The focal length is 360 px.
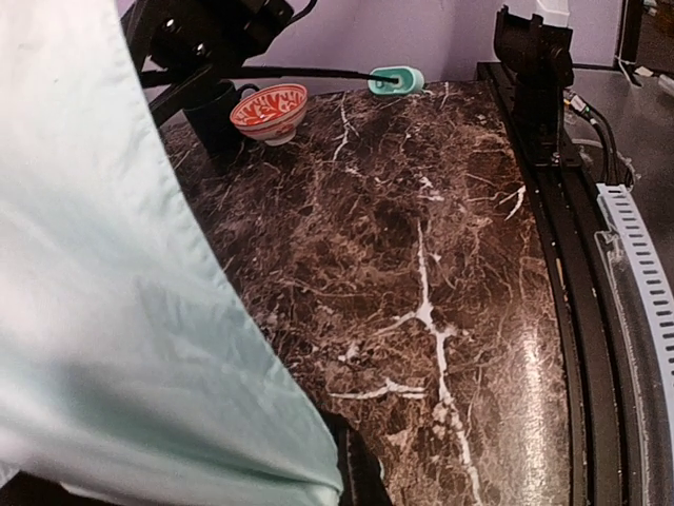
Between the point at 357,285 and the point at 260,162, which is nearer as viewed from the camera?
the point at 357,285

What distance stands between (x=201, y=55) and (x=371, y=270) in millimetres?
229

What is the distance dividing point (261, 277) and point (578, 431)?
307 millimetres

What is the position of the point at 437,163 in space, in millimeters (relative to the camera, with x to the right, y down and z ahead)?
(126, -104, 395)

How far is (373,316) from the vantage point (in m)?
0.296

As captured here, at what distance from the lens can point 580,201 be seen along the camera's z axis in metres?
0.311

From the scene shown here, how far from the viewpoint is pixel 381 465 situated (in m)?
0.219

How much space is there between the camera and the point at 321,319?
0.306 m

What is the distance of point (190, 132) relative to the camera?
619mm

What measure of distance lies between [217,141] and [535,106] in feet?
1.462

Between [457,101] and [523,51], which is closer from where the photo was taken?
[523,51]

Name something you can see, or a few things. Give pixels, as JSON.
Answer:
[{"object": "mint fabric", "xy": [149, 274]}, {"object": "bowl", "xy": [271, 109]}]

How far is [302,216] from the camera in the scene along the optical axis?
392 mm

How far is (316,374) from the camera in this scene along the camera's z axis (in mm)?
275

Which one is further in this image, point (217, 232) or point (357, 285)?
point (217, 232)

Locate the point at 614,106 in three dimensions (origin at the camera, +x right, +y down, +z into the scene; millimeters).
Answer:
(429, -220, 391)

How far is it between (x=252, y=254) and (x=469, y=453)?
277mm

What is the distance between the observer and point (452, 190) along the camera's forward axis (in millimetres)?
364
